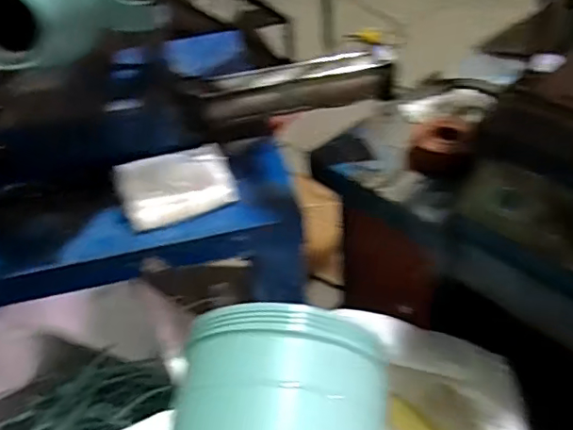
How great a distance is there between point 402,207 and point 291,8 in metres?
1.850

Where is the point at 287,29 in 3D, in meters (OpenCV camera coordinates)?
(0.006, -0.798, 2.311)

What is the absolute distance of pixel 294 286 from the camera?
69.3cm

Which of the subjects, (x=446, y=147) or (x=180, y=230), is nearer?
(x=180, y=230)

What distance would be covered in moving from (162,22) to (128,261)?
378 millimetres

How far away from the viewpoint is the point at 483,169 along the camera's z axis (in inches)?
25.22

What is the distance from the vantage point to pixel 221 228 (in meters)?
0.641

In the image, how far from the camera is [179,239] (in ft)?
2.023

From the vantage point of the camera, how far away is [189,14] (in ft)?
7.343

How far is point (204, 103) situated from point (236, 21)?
162.8 centimetres

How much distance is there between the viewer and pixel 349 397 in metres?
0.361

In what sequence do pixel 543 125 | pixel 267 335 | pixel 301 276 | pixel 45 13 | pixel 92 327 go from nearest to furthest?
pixel 267 335
pixel 45 13
pixel 543 125
pixel 301 276
pixel 92 327

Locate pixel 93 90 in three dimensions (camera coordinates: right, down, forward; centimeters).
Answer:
(-23.5, -15.2, 65.3)

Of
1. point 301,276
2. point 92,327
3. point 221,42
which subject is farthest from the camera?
point 221,42

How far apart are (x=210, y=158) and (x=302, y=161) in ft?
0.843

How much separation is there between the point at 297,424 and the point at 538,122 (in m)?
0.436

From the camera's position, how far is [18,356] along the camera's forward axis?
32.95 inches

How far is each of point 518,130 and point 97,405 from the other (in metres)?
0.759

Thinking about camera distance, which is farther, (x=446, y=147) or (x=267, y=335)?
(x=446, y=147)

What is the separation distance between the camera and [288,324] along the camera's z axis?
1.265ft

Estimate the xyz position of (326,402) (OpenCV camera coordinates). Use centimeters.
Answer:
(2.7, 12.4, 35.6)

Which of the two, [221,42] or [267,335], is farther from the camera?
[221,42]

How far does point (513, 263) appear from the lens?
0.642m
